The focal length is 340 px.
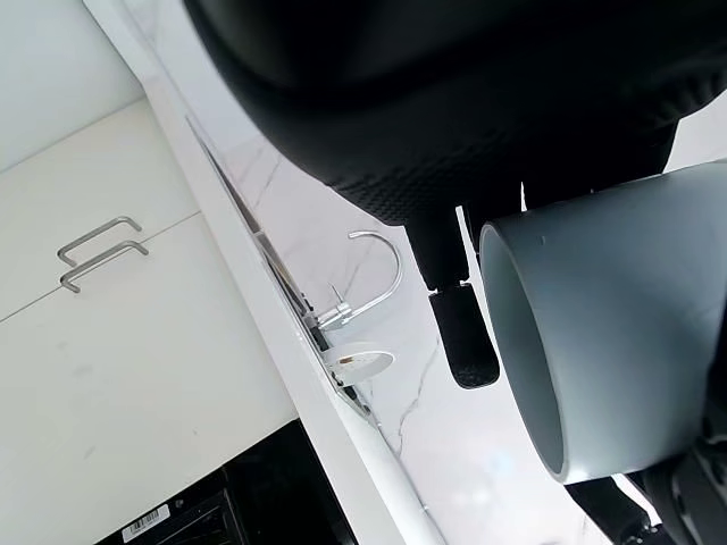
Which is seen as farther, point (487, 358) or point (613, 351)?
point (487, 358)

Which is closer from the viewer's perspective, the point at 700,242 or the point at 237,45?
the point at 237,45

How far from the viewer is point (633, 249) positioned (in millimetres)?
66

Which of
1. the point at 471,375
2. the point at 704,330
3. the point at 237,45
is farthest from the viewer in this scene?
the point at 471,375

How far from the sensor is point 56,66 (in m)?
0.524

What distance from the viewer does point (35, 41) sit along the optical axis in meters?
0.532

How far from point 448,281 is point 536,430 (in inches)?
2.21

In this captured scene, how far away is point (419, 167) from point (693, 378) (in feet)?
0.210

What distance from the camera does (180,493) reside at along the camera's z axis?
352 mm

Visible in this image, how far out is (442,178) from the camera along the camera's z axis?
67 mm

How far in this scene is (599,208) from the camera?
7.2 centimetres

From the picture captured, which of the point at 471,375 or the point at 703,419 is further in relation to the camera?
the point at 471,375

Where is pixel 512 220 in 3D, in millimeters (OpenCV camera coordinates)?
(32, -15, 82)

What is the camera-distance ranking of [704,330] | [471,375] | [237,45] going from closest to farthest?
1. [237,45]
2. [704,330]
3. [471,375]

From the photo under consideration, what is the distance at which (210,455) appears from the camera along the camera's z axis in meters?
0.364

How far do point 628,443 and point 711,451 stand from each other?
0.53 inches

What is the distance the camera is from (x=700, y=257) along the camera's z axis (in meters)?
0.063

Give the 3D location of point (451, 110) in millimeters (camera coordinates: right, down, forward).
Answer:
(10, -24, 48)

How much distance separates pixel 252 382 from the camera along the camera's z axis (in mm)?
394

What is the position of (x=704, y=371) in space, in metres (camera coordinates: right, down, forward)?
(0.060, 0.016, 0.063)

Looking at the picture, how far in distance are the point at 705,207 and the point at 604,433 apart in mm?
48

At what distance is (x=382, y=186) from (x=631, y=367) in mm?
58
